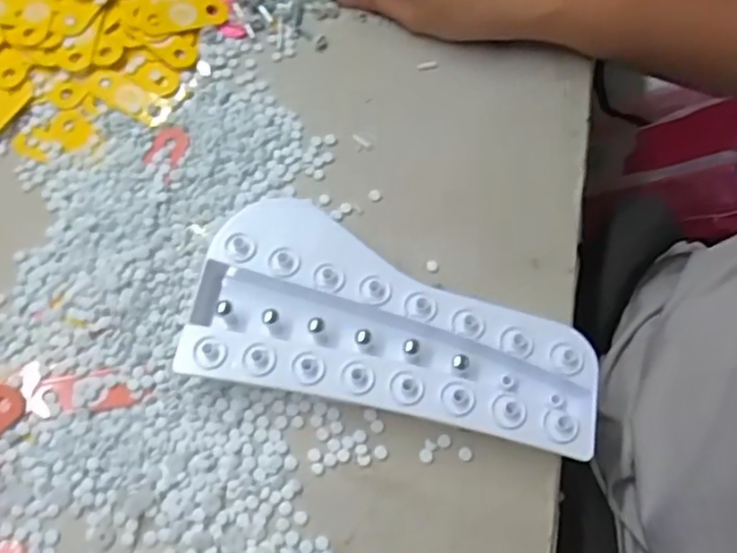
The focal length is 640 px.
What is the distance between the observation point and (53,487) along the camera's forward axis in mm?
349

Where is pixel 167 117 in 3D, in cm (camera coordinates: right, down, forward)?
(-13.8, -10.9, 43.4)

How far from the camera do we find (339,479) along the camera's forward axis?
362mm

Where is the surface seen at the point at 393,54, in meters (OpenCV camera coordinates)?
(0.018, -0.162, 0.470)

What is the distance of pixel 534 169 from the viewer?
438 mm

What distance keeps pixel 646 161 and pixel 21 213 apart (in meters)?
0.60

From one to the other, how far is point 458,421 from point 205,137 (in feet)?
0.82

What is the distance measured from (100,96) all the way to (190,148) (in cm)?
7.7

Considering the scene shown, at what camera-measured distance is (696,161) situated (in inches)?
24.66

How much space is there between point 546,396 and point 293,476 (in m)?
0.15

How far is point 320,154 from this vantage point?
1.426 ft

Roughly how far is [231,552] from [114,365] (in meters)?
0.13

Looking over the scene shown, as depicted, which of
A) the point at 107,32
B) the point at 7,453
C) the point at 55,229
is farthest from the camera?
the point at 107,32

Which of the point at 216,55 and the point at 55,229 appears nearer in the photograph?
the point at 55,229

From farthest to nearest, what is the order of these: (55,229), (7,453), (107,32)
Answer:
(107,32), (55,229), (7,453)

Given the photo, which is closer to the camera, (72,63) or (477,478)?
(477,478)

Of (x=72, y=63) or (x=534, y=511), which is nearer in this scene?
(x=534, y=511)

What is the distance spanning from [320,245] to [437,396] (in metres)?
0.11

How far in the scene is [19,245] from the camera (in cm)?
40.6

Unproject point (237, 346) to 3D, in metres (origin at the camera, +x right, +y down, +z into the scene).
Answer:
(-0.073, 0.039, 0.354)

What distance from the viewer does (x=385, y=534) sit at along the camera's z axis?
0.35 metres

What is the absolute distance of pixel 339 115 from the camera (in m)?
0.45

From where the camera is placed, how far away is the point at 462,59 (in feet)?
1.54
